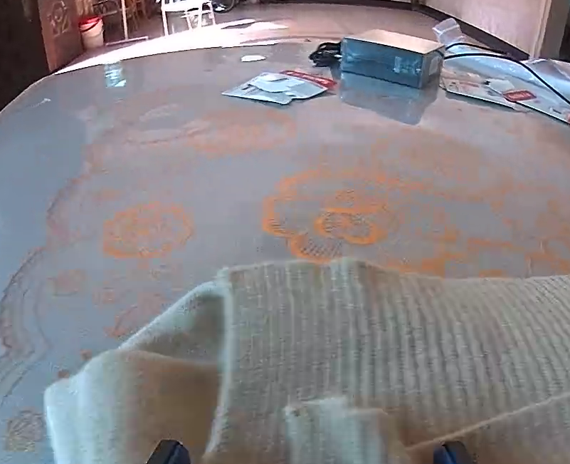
What's the camera's distance to the table at x=238, y=190?
286 millimetres
What's the straight distance from the dark box at x=391, y=58 over to the table at x=238, y=190?
288 millimetres
Estimate how far from the lens the dark box at x=391, y=58 is.
463 millimetres
hey which is further back, the cream ribbed knit sweater at x=487, y=361 or the surface at x=138, y=261
The surface at x=138, y=261
is the surface at x=399, y=119 nearer to camera compared to the surface at x=524, y=187
Yes or no?
No
If you stretched a string from the surface at x=426, y=120 straight to the cream ribbed knit sweater at x=487, y=361, how long would it be?
303 millimetres
what is distance of the surface at x=502, y=13 to the camera
4769 millimetres
